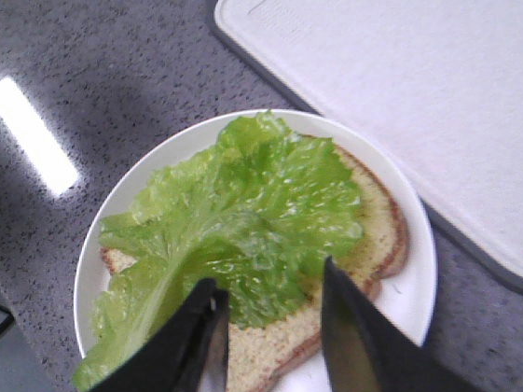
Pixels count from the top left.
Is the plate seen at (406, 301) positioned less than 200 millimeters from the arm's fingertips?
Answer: yes
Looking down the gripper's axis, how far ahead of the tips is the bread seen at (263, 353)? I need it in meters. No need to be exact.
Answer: About 0.07 meters along the axis.
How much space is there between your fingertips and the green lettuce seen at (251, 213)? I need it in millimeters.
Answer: Approximately 102 millimeters.
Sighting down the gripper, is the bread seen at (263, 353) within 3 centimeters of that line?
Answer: no
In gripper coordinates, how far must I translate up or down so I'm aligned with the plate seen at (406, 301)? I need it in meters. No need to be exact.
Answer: You'd move 0.05 meters down.
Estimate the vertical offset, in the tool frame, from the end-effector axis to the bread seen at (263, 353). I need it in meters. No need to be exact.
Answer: It's 0.07 meters down in the gripper's frame.
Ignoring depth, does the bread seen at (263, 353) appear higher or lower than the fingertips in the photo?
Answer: The bread seen at (263, 353) is lower in the photo.
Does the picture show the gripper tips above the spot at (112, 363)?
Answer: Yes.
